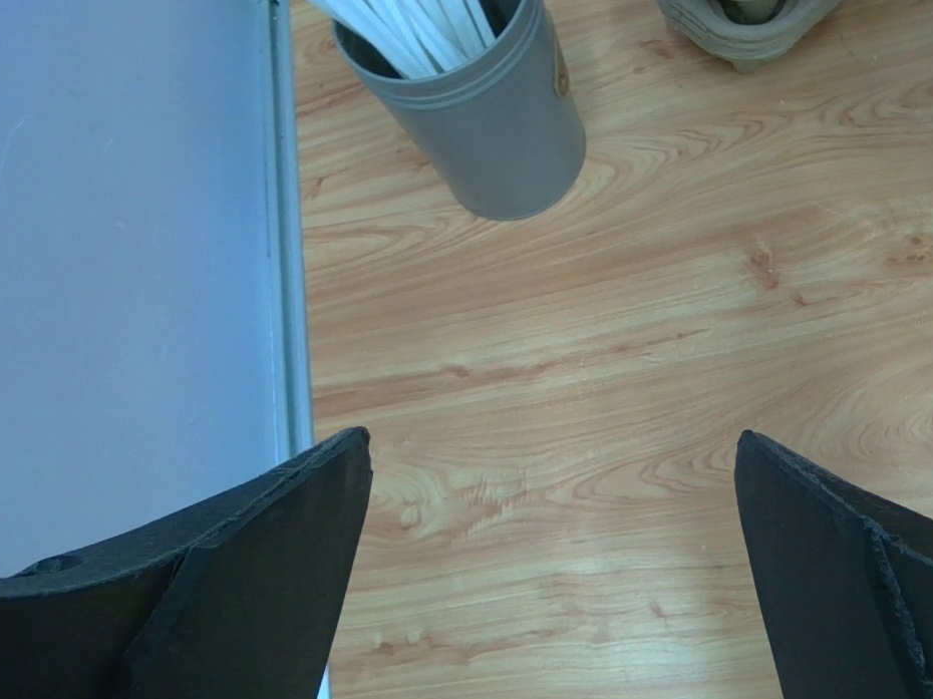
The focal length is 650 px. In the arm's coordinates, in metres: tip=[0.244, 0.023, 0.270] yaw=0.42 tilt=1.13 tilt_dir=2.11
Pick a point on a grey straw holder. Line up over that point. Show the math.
Grey straw holder: pixel (490, 118)
Going straight down, the gripper lands at: (652, 500)
Error right in the image ≈ -0.072 m
Error up in the image ≈ 0.195 m
Image right, in the arm's axes = (cos(yaw), sin(yaw)) = (cos(0.42), sin(0.42)) = (0.913, 0.408)
Image up, in the arm's axes = (-sin(yaw), cos(yaw)) = (-0.408, 0.913)
Move = error right × image right + error up × image up = -0.072 × (0.913, 0.408) + 0.195 × (-0.408, 0.913) = (-0.145, 0.149) m
New position = tip + move = (0.244, 0.023) + (-0.145, 0.149) = (0.099, 0.172) m
Distance to move = √((-0.145)² + 0.149²) = 0.208 m
Lined up before the move (within 0.02 m)? 0.208 ≥ 0.02, so no
